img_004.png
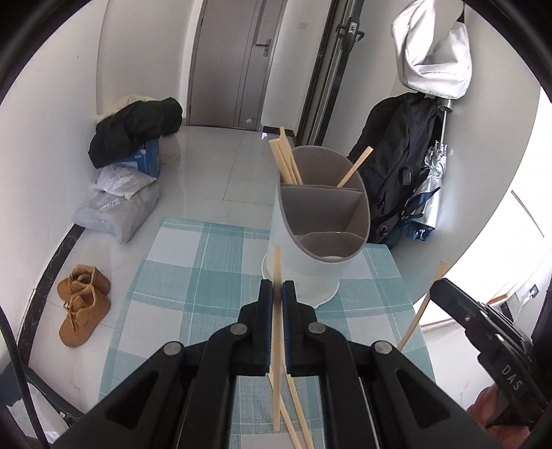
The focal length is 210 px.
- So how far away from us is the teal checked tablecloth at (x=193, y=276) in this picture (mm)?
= 277
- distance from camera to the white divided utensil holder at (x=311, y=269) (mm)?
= 217
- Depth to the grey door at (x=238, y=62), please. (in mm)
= 1625
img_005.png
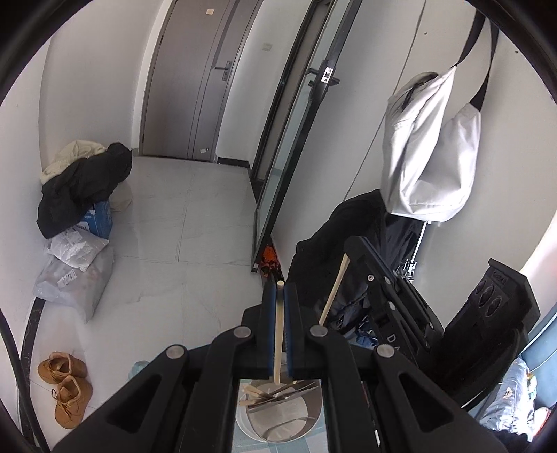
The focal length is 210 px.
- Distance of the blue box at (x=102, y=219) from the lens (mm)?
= 835
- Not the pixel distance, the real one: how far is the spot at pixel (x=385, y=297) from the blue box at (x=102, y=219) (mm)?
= 1219
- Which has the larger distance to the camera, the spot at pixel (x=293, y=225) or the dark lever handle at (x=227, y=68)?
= dark lever handle at (x=227, y=68)
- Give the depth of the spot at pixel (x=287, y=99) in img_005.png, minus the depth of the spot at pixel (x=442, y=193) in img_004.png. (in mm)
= 1124
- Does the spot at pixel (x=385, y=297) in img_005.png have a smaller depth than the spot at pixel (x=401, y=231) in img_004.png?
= yes
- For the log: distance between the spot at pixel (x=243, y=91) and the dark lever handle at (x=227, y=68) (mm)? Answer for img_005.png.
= 299
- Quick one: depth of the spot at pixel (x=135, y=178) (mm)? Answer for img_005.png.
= 1485
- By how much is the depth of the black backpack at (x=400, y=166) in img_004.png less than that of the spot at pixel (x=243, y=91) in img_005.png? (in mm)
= 1341
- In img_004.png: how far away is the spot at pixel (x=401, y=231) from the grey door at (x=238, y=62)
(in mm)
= 2236
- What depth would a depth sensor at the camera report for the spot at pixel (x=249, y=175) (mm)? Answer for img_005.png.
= 2094
